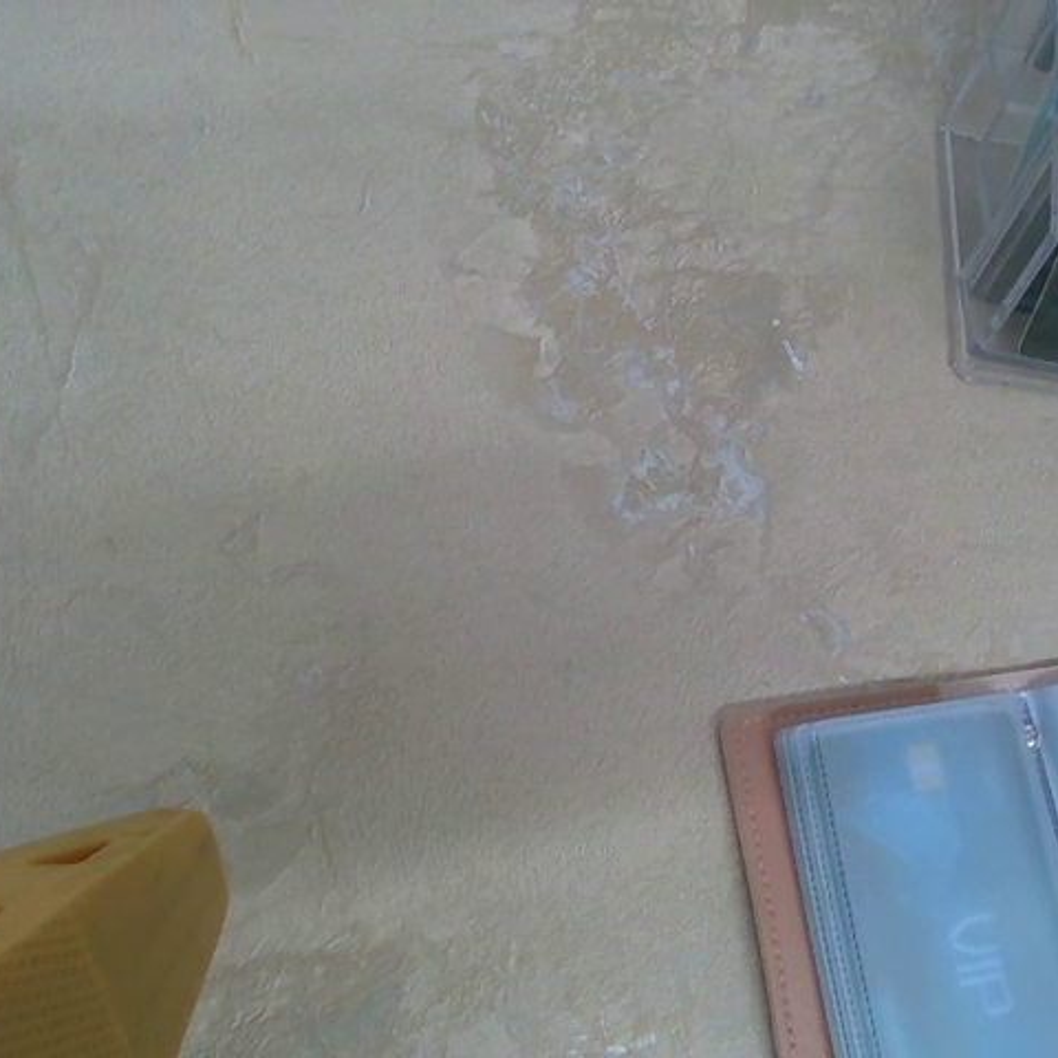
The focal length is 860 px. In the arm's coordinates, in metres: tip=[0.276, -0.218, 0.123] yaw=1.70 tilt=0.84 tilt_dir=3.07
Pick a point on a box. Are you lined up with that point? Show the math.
Box: at (995, 223)
Where the gripper would land if it went straight down: (531, 841)
Gap right in the picture ~ 0.126 m
Gap up in the picture ~ 0.172 m
Picture right, in the arm's axes = (cos(yaw), sin(yaw)) = (cos(1.70), sin(1.70)) = (-0.129, 0.992)
Picture up, in the arm's axes = (-sin(yaw), cos(yaw)) = (-0.992, -0.129)
Move = gap right * picture right + gap up * picture up = 0.126 * (-0.129, 0.992) + 0.172 * (-0.992, -0.129) = (-0.187, 0.103) m
Goal = tip + move = (0.276, -0.218) + (-0.187, 0.103) = (0.089, -0.115) m
Distance to move = sqrt((-0.187)**2 + 0.103**2) = 0.213 m
Lined up (within 0.02 m)? 0.213 >= 0.02, so no
